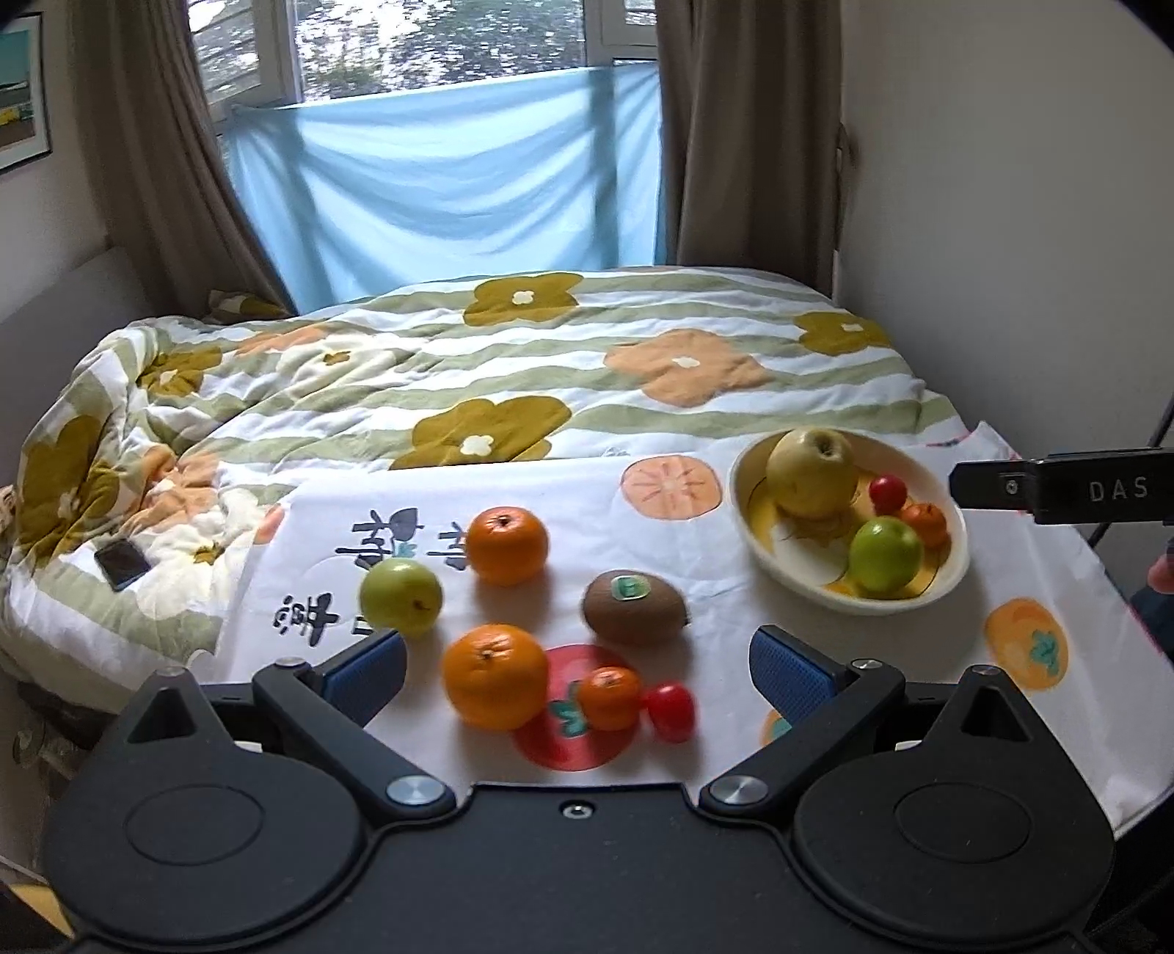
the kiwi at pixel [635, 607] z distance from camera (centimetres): 31.3
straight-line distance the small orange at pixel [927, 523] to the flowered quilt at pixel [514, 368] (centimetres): 76.7
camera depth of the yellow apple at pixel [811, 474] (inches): 14.3
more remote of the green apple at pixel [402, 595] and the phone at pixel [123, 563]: phone
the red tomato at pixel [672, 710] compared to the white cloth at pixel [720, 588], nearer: red tomato
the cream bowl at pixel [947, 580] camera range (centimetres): 31.1
